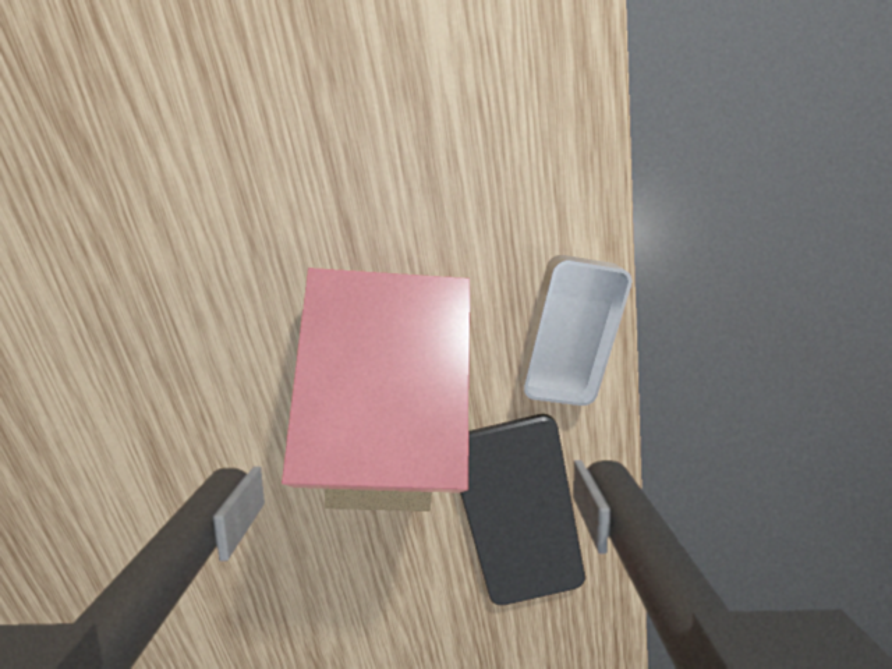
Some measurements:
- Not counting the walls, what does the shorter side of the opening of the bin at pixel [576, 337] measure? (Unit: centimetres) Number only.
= 4.2
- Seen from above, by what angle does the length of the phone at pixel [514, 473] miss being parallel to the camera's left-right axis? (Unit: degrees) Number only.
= 77
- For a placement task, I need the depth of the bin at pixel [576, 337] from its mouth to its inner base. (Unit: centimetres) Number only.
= 1.4
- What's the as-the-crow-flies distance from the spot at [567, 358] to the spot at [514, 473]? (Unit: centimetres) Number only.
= 8.5
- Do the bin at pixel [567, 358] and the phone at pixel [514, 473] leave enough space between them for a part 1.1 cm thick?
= yes
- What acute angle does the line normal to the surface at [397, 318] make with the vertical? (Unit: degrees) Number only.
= 40
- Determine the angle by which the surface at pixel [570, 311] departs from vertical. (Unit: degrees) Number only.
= 90
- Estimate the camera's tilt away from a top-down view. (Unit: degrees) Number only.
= 21
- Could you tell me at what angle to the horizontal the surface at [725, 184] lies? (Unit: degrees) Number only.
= 0
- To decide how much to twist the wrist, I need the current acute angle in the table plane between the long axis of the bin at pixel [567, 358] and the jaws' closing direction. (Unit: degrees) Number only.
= 79
